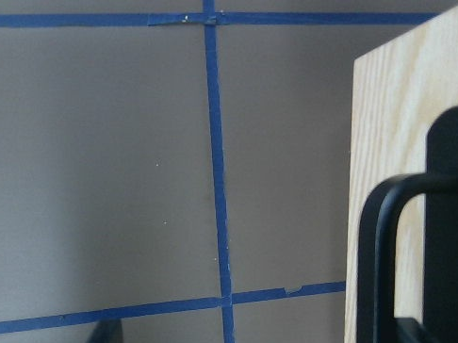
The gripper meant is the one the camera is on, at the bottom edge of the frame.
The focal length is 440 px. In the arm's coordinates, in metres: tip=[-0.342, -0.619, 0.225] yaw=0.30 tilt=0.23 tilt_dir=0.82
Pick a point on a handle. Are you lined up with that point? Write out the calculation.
Handle: pixel (380, 311)
Spot straight below the gripper: (190, 247)
Gap right in the picture ≈ 0.033 m
Gap up in the picture ≈ 0.014 m (as if seen from straight overhead; perspective puts the point's pixel below the landing spot)
Picture right, in the arm's axes = (cos(yaw), sin(yaw)) = (cos(0.30), sin(0.30)) = (0.955, 0.296)
Picture up, in the arm's axes = (-sin(yaw), cos(yaw)) = (-0.296, 0.955)
Move = gap right × picture right + gap up × picture up = 0.033 × (0.955, 0.296) + 0.014 × (-0.296, 0.955) = (0.027, 0.023) m
Goal = tip + move = (-0.342, -0.619) + (0.027, 0.023) = (-0.315, -0.596) m
Distance to move = √(0.027² + 0.023²) = 0.035 m
Lined up (within 0.02 m)? 0.035 ≥ 0.02, so no
